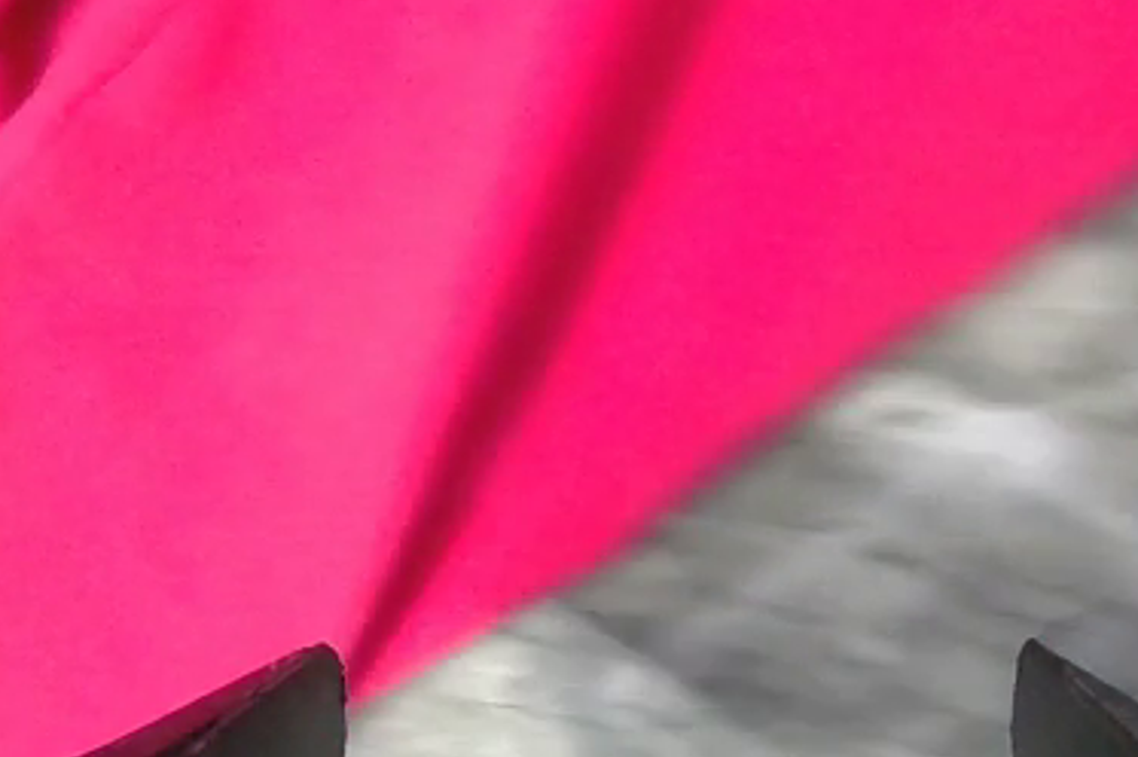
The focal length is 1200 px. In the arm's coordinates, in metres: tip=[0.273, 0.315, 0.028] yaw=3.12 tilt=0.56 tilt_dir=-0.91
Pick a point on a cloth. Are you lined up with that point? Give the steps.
Cloth: at (276, 218)
Spot straight below the gripper: (725, 617)
Gap right in the image ~ -0.060 m
Gap up in the image ~ 0.051 m
Image right, in the arm's axes = (cos(yaw), sin(yaw)) = (cos(3.12), sin(3.12)) = (-1.000, 0.022)
Image up, in the arm's axes = (-sin(yaw), cos(yaw)) = (-0.022, -1.000)
Move = gap right * image right + gap up * image up = -0.060 * (-1.000, 0.022) + 0.051 * (-0.022, -1.000) = (0.059, -0.052) m
Target = tip + move = (0.273, 0.315) + (0.059, -0.052) = (0.332, 0.263) m
Distance to move = sqrt(0.059**2 + (-0.052)**2) = 0.079 m
Lined up (within 0.02 m)? 0.079 >= 0.02, so no
